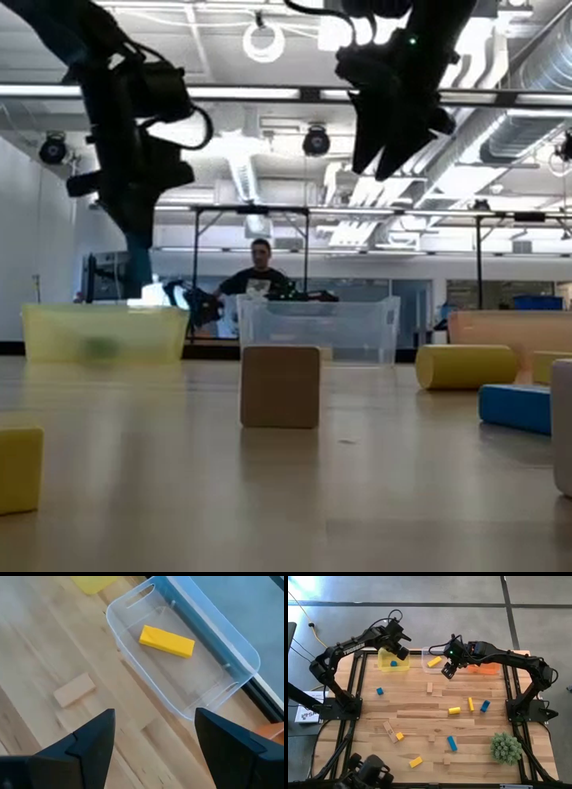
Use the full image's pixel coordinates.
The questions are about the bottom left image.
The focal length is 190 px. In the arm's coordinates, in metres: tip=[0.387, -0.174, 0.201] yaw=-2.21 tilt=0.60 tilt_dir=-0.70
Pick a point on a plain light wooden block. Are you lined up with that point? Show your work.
Plain light wooden block: pixel (74, 689)
Spot straight below the gripper: (139, 724)
Gap right in the picture ≈ -0.104 m
Gap up in the picture ≈ 0.052 m
Picture right, in the arm's axes = (cos(yaw), sin(yaw)) = (cos(-2.21), sin(-2.21)) = (-0.597, -0.803)
Picture up, in the arm's axes = (-sin(yaw), cos(yaw)) = (0.803, -0.597)
Move = gap right × picture right + gap up × picture up = -0.104 × (-0.597, -0.803) + 0.052 × (0.803, -0.597) = (0.104, 0.052) m
Target = tip + move = (0.387, -0.174) + (0.104, 0.052) = (0.491, -0.122) m
Length of the move = √(0.104² + 0.052²) = 0.116 m
Lined up (within 0.02 m)? 0.116 ≥ 0.02, so no
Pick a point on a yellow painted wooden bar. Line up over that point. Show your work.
Yellow painted wooden bar: pixel (166, 641)
Spot straight below the gripper: (139, 724)
Gap right in the picture ≈ 0.044 m
Gap up in the picture ≈ 0.136 m
Picture right, in the arm's axes = (cos(yaw), sin(yaw)) = (cos(-2.21), sin(-2.21)) = (-0.597, -0.803)
Picture up, in the arm's axes = (-sin(yaw), cos(yaw)) = (0.803, -0.597)
Move = gap right × picture right + gap up × picture up = 0.044 × (-0.597, -0.803) + 0.136 × (0.803, -0.597) = (0.083, -0.117) m
Target = tip + move = (0.387, -0.174) + (0.083, -0.117) = (0.470, -0.291) m
Length of the move = √(0.083² + (-0.117)²) = 0.143 m
Lined up already (within 0.02 m)? 0.143 ≥ 0.02, so no
